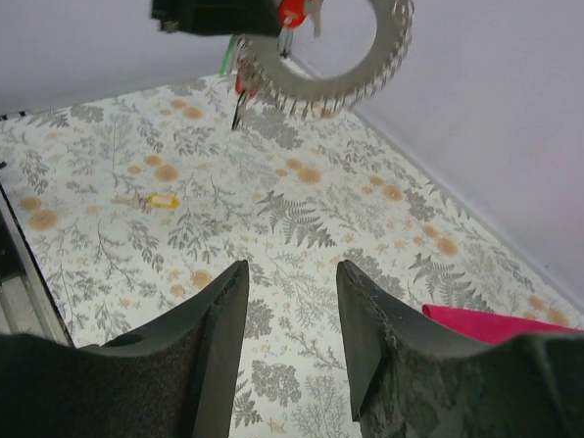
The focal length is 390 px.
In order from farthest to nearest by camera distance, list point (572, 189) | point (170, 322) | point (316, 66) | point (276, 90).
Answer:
point (316, 66) > point (572, 189) > point (276, 90) > point (170, 322)

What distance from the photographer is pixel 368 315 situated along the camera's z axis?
0.09m

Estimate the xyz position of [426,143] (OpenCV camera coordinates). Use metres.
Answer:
(0.292, -0.163, 0.827)

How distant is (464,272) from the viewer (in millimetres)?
673

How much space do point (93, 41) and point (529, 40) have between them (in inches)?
31.03

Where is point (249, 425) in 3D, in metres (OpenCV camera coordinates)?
(-0.051, 0.249, 0.458)

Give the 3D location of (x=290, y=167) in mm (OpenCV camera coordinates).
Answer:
(-3, -102, 756)

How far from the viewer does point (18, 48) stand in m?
0.69

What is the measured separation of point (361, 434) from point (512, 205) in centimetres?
75.6

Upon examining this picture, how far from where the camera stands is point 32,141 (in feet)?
2.19

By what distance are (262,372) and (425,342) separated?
1.539ft

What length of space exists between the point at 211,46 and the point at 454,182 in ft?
2.12

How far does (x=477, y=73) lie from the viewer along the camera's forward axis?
68.4 cm

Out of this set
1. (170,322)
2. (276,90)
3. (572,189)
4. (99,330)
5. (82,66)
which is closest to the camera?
(170,322)

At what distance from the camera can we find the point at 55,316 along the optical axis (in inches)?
19.47

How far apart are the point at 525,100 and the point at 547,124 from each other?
54 mm

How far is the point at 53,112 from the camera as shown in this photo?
72.3 cm

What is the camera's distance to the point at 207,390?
0.267 feet

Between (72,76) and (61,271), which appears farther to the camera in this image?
(72,76)

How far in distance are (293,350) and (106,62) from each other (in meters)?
0.70

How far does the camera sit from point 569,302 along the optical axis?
68.2 cm

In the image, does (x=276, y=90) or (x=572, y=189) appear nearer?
(x=276, y=90)
